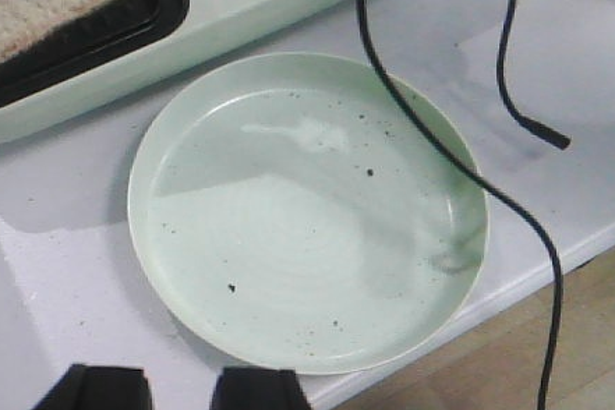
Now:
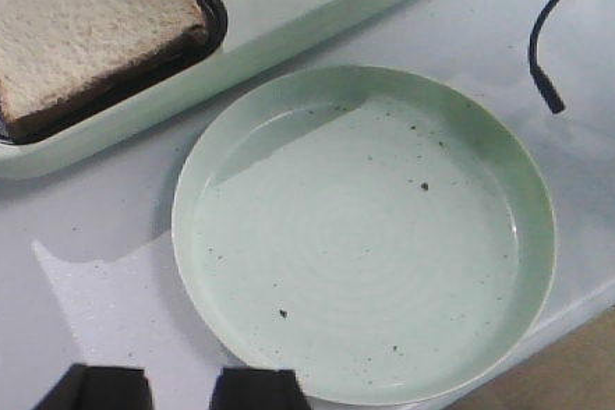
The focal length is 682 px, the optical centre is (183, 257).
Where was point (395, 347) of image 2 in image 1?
[335, 322]
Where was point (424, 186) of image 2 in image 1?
[369, 171]
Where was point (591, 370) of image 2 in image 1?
[522, 367]
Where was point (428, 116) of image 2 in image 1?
[376, 106]
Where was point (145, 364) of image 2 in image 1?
[96, 333]
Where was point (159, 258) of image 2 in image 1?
[114, 231]
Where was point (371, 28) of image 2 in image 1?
[326, 20]
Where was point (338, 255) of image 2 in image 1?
[286, 235]
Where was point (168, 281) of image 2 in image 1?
[121, 253]
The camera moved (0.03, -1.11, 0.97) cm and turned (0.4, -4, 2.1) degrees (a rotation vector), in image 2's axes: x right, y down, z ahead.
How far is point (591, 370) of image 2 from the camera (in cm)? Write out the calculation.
Match in image 1: (522, 367)
Lens distortion: small
With the camera's turn undone = (522, 367) rotated by (-0.4, 4, -2.1) degrees = (588, 362)
Shift in y = 362 − 370 = -8 px, too small to triangulate
Depth ≈ 110.1 cm
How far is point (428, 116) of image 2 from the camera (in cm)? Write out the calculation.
Match in image 1: (376, 106)
Lens distortion: small
With the camera's turn undone = (376, 106) rotated by (-0.4, 4, -2.1) degrees = (422, 100)
Shift in y = 100 − 116 = -16 px
Pixels from centre = 100 − 257 = -157 px
Depth = (focal length × move down − pixels from centre × move ahead) / shift = (682 × (-1.11) − (-157) × 0.97) / (-16) = (-757.02 − (-152.29)) / (-16) = -604.73 / (-16) = 37.8 cm
